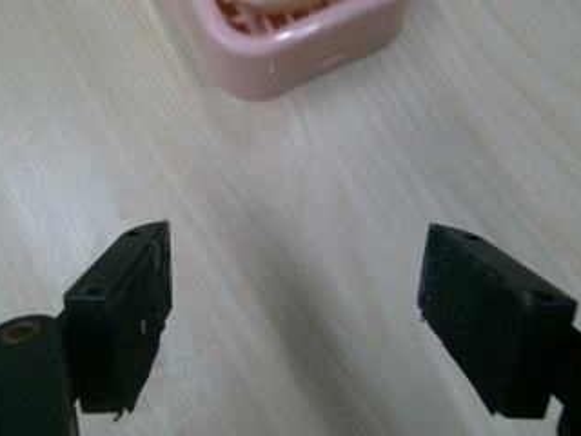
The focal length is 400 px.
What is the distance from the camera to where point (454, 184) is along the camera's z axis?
0.165 meters

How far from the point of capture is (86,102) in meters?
0.160

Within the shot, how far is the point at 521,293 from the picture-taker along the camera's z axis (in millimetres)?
69

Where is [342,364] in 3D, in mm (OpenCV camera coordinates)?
(19, 56, 154)

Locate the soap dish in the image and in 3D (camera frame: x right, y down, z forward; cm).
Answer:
(300, 44), at (0.3, -6.0, 13.7)

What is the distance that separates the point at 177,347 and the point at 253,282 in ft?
0.128

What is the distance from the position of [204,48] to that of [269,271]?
99mm

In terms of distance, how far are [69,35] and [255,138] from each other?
94 millimetres

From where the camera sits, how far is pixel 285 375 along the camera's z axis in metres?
0.152

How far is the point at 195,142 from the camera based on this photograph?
16.1 centimetres

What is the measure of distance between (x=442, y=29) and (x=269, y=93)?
80mm

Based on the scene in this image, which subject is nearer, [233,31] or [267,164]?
[233,31]

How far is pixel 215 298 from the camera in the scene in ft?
0.503

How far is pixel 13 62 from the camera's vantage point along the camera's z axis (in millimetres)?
160

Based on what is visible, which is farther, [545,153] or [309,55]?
[545,153]

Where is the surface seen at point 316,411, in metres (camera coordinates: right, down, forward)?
(0.010, 0.073, 0.151)

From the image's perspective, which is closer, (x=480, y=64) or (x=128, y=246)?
(x=128, y=246)

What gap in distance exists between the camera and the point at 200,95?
16.3cm
